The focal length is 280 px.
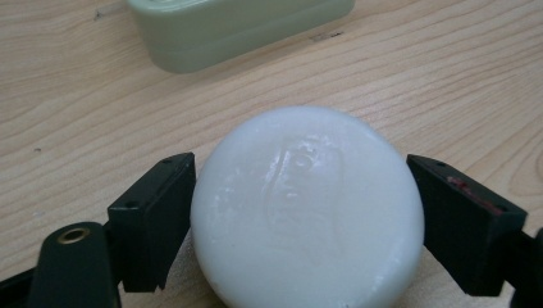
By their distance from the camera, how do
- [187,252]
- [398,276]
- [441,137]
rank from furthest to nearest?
[441,137], [187,252], [398,276]

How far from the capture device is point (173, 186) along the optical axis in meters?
0.075

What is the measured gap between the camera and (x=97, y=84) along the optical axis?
0.137 metres

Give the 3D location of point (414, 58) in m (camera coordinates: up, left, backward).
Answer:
(0.050, -0.074, -0.144)

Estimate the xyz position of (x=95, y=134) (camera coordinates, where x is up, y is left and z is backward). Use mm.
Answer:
(9, 79, -124)

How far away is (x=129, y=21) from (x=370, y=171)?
0.523 ft

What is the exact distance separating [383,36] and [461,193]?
0.113 meters

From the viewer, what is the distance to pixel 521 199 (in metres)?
0.111

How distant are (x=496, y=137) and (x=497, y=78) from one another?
1.43 inches

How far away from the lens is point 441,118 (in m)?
0.128

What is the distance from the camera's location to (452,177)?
73 millimetres

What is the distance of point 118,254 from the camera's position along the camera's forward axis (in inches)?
2.50

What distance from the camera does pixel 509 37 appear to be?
151 mm

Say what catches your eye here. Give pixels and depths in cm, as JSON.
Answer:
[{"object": "soap", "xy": [307, 212], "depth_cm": 6.6}]

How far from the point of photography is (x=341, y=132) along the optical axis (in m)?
0.075

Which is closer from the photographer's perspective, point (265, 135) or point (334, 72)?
point (265, 135)

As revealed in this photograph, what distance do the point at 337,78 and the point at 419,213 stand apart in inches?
3.43

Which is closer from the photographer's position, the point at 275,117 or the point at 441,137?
the point at 275,117
